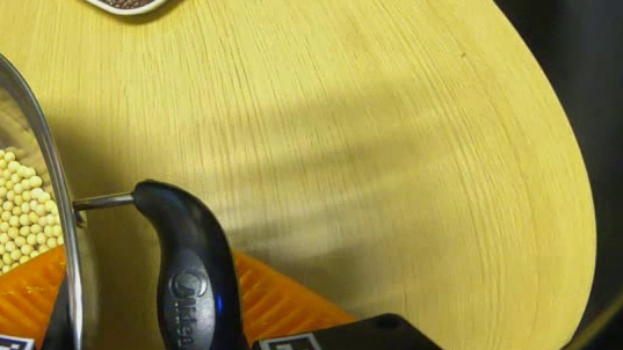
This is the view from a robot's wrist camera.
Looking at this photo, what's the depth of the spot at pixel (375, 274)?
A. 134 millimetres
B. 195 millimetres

B

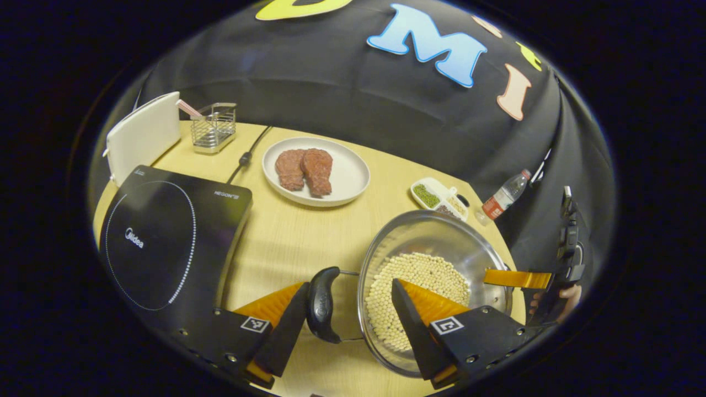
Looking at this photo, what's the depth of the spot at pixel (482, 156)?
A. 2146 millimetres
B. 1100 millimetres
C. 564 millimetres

C

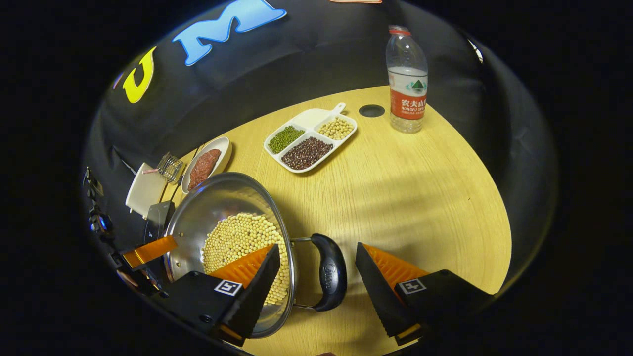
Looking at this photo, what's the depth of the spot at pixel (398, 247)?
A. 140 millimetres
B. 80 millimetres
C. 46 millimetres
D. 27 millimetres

A

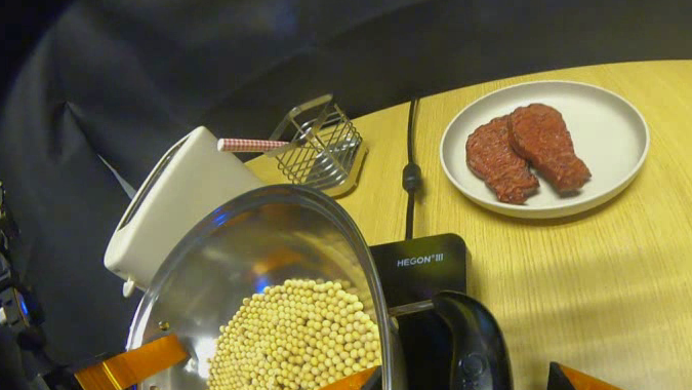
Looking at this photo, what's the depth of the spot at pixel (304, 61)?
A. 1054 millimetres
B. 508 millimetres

B

